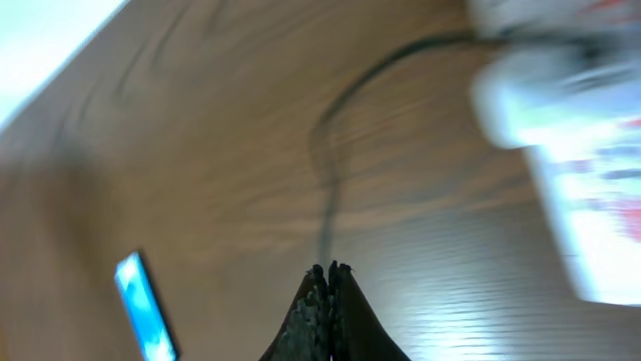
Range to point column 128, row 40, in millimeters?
415mm
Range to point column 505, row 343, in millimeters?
234mm
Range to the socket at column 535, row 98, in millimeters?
167mm
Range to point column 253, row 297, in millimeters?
353mm
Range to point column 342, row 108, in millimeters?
279mm
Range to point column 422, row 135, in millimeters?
249mm
